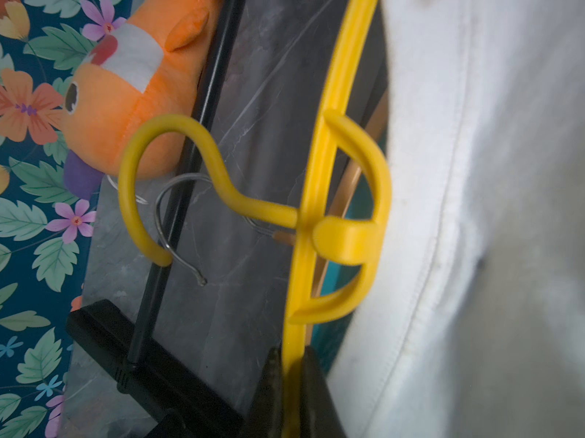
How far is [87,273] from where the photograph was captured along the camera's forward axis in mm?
361

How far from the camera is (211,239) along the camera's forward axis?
0.262 m

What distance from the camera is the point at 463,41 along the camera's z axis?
0.236ft

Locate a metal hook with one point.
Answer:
(158, 212)

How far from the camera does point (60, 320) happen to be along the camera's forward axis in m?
0.367

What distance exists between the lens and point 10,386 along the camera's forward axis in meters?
0.338

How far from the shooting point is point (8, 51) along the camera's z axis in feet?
0.867

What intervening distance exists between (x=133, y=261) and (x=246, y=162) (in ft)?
0.664

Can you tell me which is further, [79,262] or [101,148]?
[79,262]

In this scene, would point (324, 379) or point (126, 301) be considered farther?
point (126, 301)

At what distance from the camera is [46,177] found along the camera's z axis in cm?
31.7

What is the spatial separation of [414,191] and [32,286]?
0.472 metres

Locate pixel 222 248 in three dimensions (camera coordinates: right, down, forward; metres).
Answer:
(-0.073, 0.029, 0.257)

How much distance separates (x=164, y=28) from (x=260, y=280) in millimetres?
229

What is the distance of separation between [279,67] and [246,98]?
1.69 inches

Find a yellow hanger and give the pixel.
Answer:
(321, 151)

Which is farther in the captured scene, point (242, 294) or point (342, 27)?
point (242, 294)

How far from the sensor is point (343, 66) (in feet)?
0.224

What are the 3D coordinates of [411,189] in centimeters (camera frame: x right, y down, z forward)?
(3.7, -0.9, 7.6)
